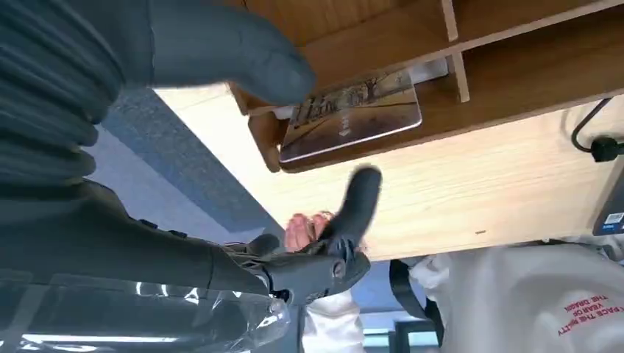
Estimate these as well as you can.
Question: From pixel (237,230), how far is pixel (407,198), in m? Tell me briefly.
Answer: roughly 1.89 m

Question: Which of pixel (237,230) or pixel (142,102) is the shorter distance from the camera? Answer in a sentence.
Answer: Pretty sure it's pixel (142,102).

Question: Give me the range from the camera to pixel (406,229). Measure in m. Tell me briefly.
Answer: Estimated at 0.48 m.

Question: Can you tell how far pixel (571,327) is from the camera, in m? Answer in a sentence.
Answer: It's about 0.51 m away.

